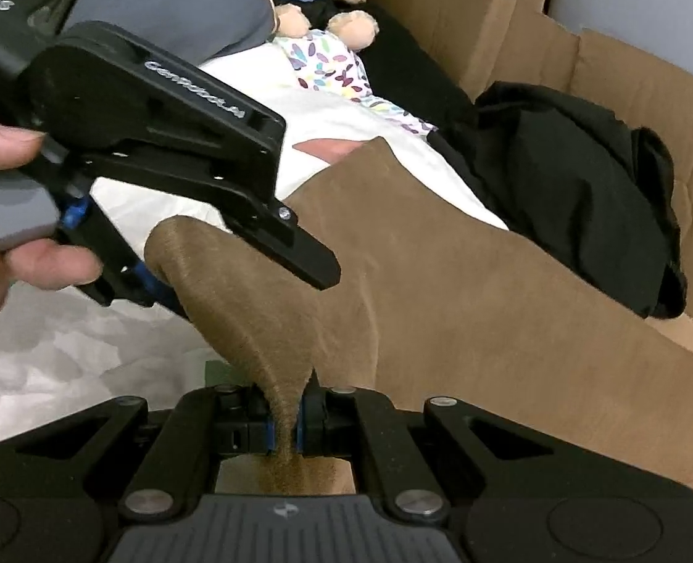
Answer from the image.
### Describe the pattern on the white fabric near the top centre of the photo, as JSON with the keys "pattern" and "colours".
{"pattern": "small scattered petal or leaf shapes", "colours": "multicoloured"}

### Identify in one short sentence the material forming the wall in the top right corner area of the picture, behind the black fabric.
It is brown cardboard, apparently part of a box.

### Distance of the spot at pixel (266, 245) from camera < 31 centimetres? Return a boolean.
true

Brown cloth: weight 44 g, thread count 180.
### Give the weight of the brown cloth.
44 g

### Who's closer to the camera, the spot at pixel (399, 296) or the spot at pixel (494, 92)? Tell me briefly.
The spot at pixel (399, 296) is closer to the camera.

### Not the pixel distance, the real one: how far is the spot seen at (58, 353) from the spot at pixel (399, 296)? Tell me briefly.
~22.8 centimetres

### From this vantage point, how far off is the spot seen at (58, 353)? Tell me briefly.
The camera is 24.4 centimetres from the spot seen at (58, 353).

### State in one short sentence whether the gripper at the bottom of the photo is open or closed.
The gripper is closed on a pinched fold of brown cloth.

